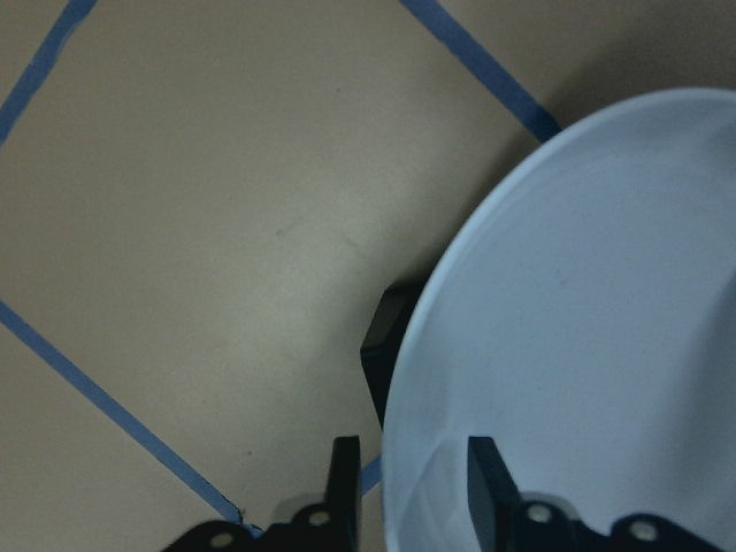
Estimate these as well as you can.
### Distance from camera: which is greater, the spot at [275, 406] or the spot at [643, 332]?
The spot at [275, 406]

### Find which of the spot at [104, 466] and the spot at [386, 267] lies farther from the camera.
The spot at [104, 466]

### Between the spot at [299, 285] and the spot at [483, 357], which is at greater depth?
The spot at [299, 285]

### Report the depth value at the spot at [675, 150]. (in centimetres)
Approx. 16.4 centimetres

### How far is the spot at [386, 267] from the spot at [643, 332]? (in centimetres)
Approx. 10.3 centimetres

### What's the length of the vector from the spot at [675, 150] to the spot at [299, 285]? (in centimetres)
Approx. 15.4 centimetres

